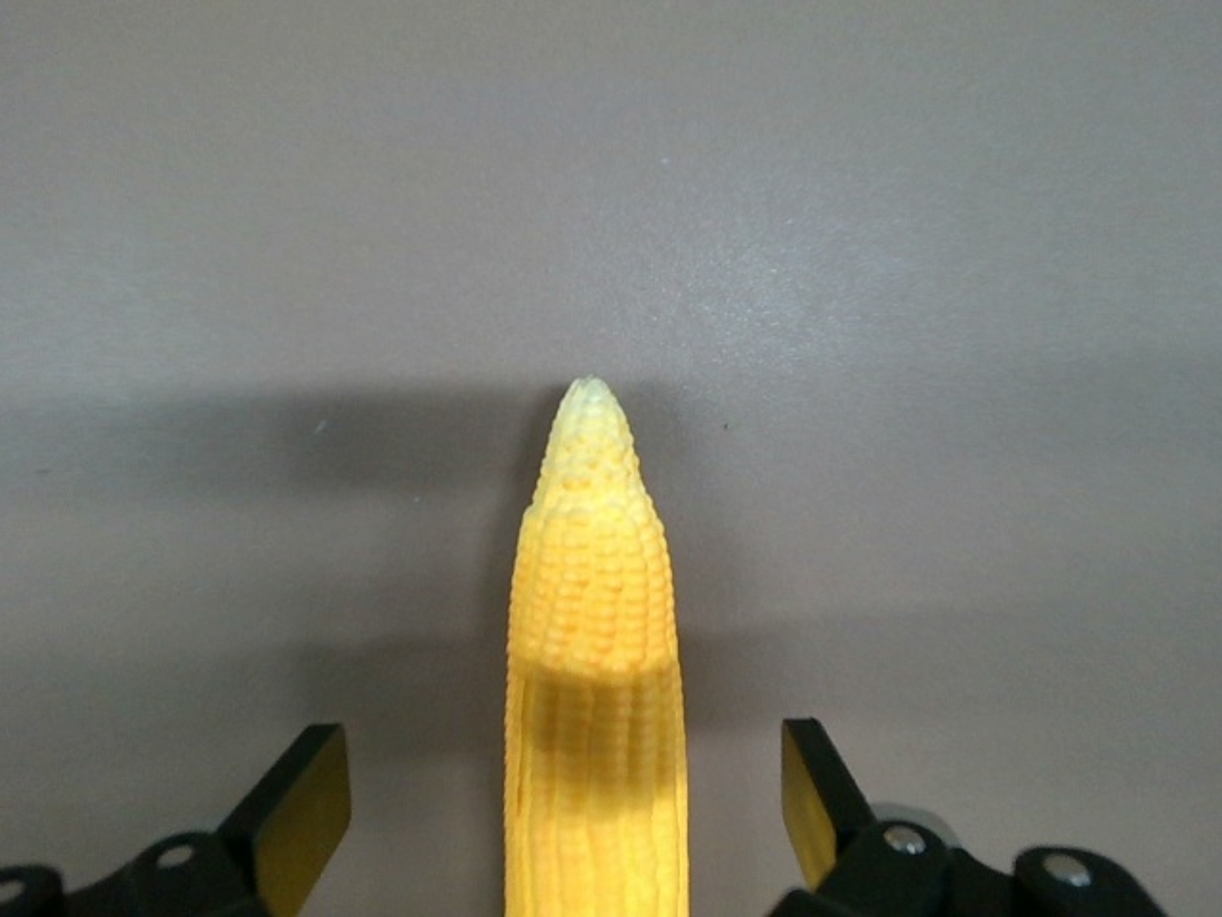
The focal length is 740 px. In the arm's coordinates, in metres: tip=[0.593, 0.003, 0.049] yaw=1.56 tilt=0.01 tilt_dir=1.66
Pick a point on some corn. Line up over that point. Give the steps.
Corn: pixel (596, 746)
Going straight down, the gripper lands at: (567, 728)
Gap right in the image: about 0.006 m
Gap up in the image: about -0.004 m
Image right, in the arm's axes = (cos(yaw), sin(yaw)) = (cos(1.56), sin(1.56)) = (0.011, 1.000)
Image up, in the arm's axes = (-sin(yaw), cos(yaw)) = (-1.000, 0.011)
Move = gap right * image right + gap up * image up = 0.006 * (0.011, 1.000) + (-0.004) * (-1.000, 0.011) = (0.004, 0.006) m
Goal = tip + move = (0.593, 0.003) + (0.004, 0.006) = (0.597, 0.009) m
Distance to move = sqrt(0.004^2 + 0.006^2) = 0.007 m
Lined up before the move (within 0.02 m)? 0.007 < 0.02, so yes
